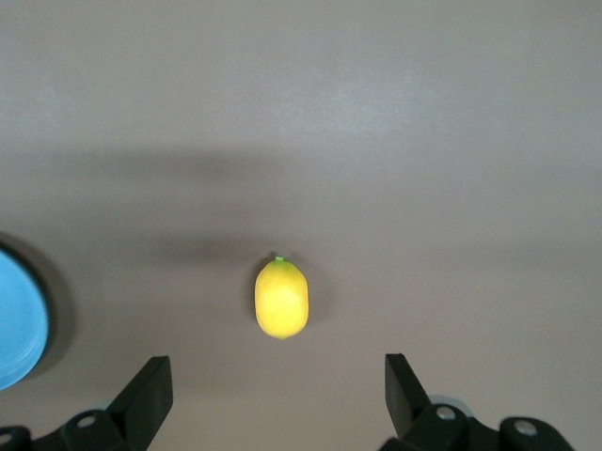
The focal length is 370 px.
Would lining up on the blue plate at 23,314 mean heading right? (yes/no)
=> no
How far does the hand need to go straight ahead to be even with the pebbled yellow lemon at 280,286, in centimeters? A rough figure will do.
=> Something like 21 cm.
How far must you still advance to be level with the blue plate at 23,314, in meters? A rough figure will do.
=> Looks like 0.24 m.
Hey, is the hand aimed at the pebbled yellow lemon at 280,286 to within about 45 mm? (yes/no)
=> yes
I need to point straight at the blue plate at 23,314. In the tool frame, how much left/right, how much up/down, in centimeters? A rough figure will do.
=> Move the gripper 30 cm to the left and 7 cm down.
